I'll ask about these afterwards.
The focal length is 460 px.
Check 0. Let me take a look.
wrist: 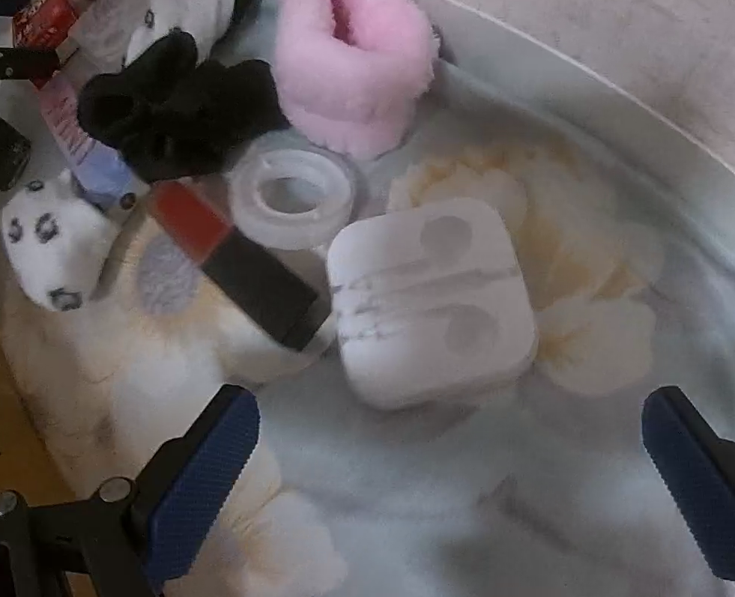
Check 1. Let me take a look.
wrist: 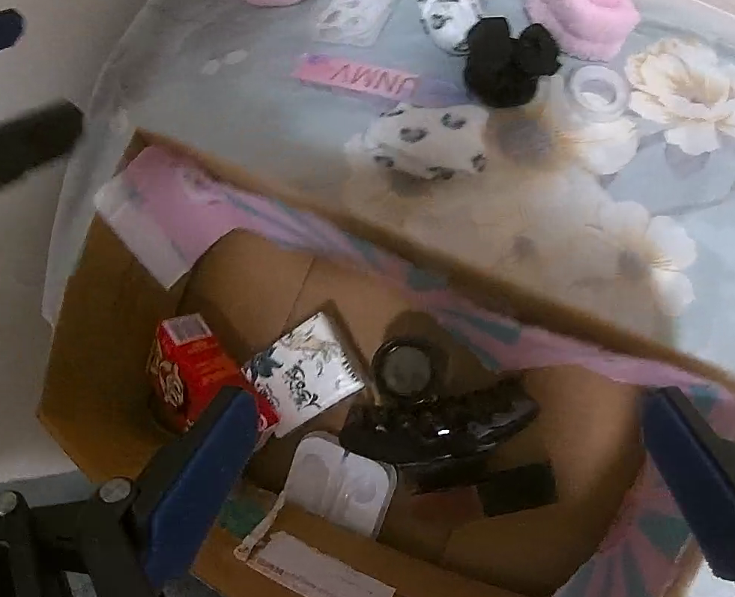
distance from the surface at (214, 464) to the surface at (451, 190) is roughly 209 millimetres
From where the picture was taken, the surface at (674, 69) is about 223 millimetres away.
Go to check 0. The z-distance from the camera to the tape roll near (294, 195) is 153 millimetres.
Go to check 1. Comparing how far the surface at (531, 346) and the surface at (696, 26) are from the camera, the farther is the surface at (696, 26).
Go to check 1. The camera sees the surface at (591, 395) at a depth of 215 millimetres.
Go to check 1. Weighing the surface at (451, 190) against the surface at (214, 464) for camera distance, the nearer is the surface at (214, 464).
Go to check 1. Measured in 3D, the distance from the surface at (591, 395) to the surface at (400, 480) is 110 millimetres.
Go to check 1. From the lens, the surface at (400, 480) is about 235 millimetres away.
